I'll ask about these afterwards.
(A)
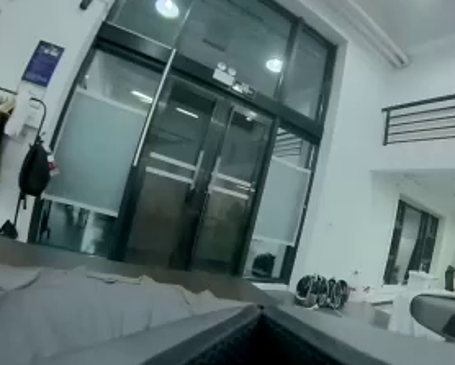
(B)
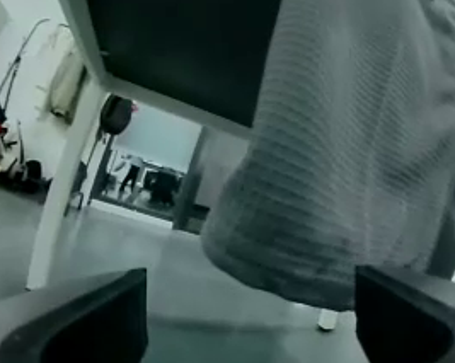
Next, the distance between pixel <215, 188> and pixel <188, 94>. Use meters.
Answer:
2.20
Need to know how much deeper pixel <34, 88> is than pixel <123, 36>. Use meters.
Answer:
1.22
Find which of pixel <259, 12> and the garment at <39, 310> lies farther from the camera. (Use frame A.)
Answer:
pixel <259, 12>
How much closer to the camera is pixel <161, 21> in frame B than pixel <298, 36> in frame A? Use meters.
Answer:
3.21
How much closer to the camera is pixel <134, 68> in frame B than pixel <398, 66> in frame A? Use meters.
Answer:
3.36
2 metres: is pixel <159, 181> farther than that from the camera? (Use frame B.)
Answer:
Yes
